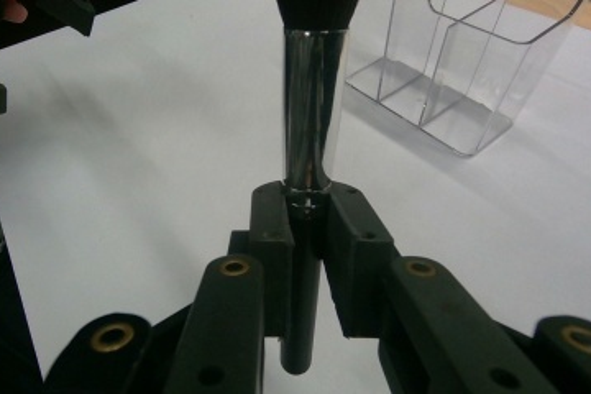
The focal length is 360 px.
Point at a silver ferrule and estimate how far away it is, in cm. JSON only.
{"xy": [316, 48], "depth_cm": 7.5}
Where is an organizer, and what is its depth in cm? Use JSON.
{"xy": [453, 77], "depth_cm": 22.0}
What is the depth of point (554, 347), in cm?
5.4
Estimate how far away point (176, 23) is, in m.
0.408
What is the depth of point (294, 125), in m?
0.085
